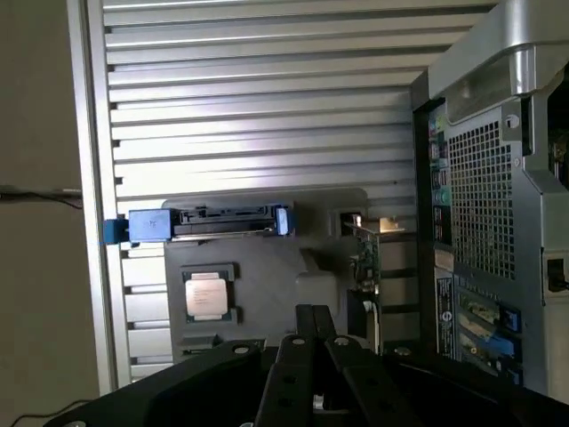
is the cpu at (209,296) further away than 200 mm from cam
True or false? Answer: true
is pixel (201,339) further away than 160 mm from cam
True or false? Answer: true
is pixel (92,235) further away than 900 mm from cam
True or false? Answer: false
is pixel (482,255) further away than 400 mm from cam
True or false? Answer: false
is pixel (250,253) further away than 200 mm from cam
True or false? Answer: true
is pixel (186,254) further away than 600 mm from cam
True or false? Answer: false
